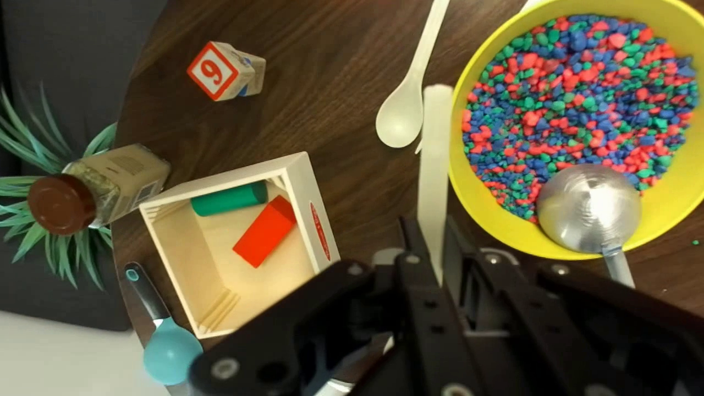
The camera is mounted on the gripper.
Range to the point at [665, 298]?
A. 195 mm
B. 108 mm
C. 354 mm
C.
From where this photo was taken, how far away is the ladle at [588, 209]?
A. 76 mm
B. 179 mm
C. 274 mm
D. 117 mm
C.
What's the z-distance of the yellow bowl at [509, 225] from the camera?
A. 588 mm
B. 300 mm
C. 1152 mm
B.
